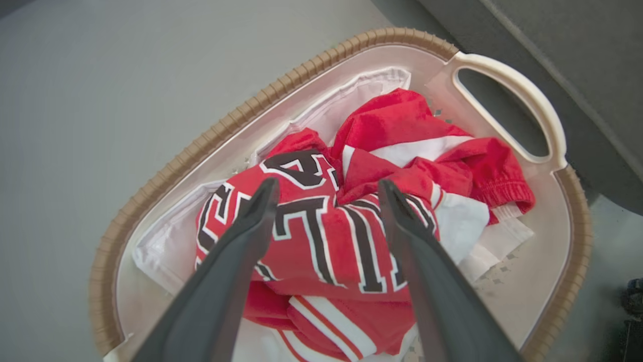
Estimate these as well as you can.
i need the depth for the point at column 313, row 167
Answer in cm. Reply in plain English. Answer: Depth: 15.9 centimeters.
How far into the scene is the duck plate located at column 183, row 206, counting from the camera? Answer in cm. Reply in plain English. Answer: I don't see a duck plate.
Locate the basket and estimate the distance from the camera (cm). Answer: column 580, row 237, 16.2 centimeters
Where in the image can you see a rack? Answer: This photo doesn't show any rack.
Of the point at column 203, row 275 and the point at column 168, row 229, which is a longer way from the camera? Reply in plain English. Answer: The point at column 168, row 229, I'd say.
